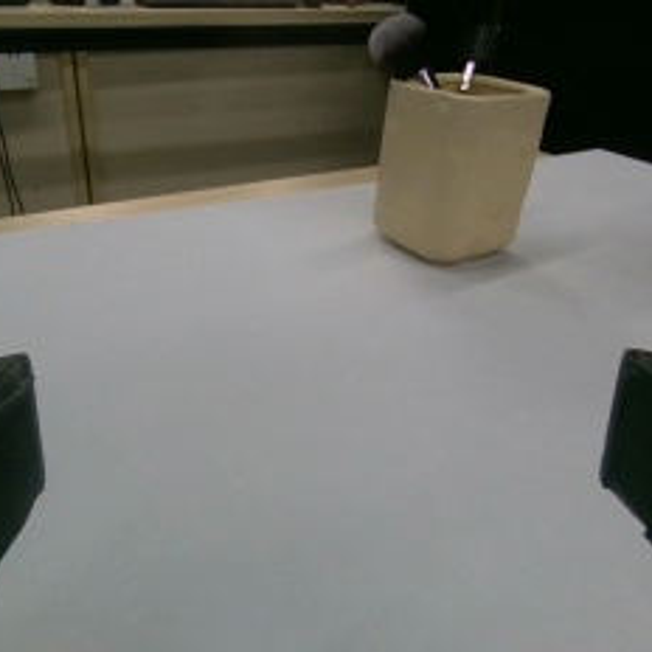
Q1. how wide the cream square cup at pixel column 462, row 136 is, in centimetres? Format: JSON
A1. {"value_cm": 9.6}

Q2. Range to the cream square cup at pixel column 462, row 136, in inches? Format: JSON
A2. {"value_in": 14.2}

